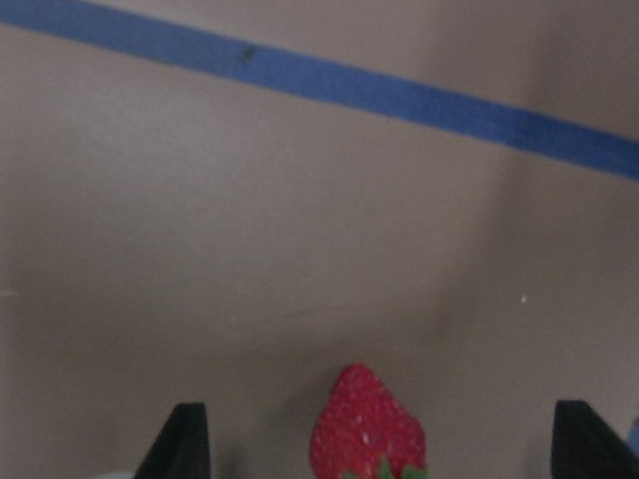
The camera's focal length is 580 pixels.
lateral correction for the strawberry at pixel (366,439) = left 4 millimeters
